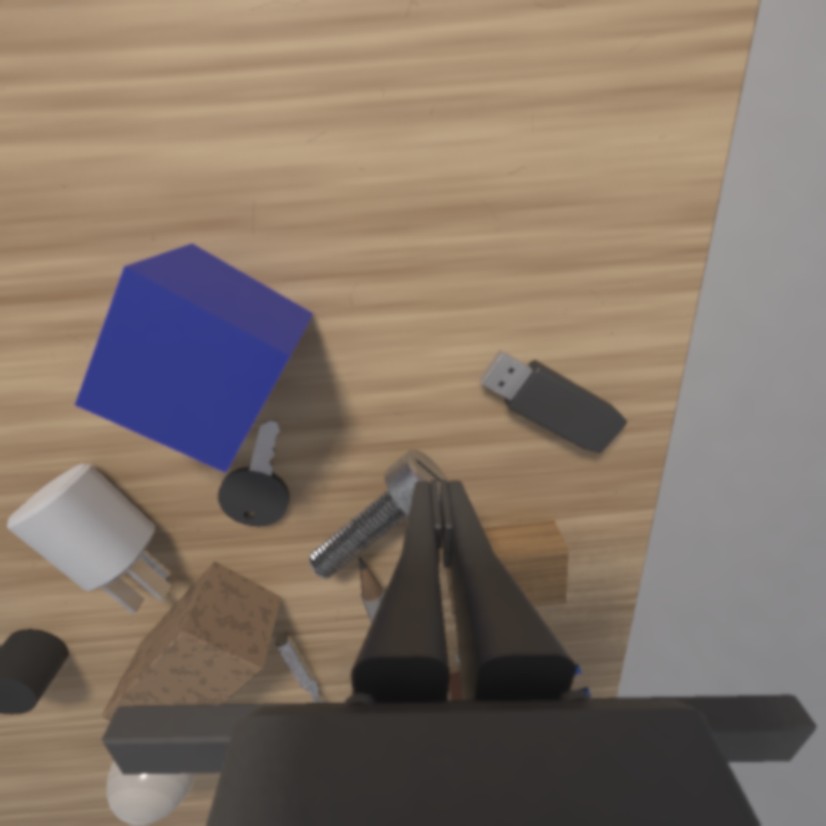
In tool coordinates, the vertical delta from the gripper's pointing axis to the plug at <92, 536> is 1.8cm down.
The left/right displacement of the block at <531, 559> relative to the tool tip is 3.7cm right.
To bring the jaws onto the block at <531, 559> vertically in the wrist view, the gripper should travel 4.2cm down.
For a straight-on approach to the plug at <553, 401>, shift the end effector 3.9cm right and 1.8cm up.
The end effector points straight at the block at <191, 353> after shifting 5.9cm left and 4.8cm up.
For the fingers to line up with the bolt at <376, 514>, the hand should shift 1.9cm left.
